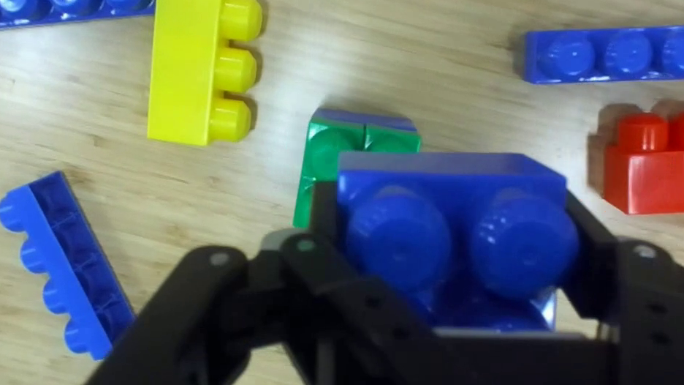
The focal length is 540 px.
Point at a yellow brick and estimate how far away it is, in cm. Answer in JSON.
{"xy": [207, 17], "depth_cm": 31.7}
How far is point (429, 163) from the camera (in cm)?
16.2
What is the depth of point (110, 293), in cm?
38.1
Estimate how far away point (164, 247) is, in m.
0.385
